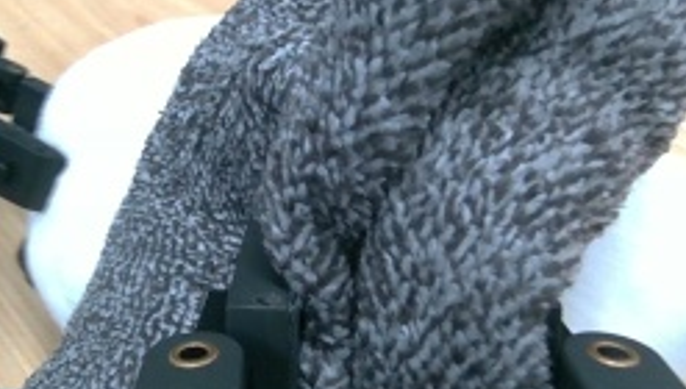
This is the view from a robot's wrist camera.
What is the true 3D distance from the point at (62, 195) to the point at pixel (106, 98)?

Around 0.035 metres.

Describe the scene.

A fuzzy, dark and light grey cloth fills much of the view, with black gripper parts at the lower edge. Behind it is something smooth and white with a rounded edge. A light wood-toned surface shows at the left.

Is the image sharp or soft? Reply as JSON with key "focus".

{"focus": "soft"}

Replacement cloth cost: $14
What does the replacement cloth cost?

$14

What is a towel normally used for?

A towel is normally used for drying or wiping things.

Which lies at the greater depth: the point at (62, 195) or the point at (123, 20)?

The point at (123, 20).

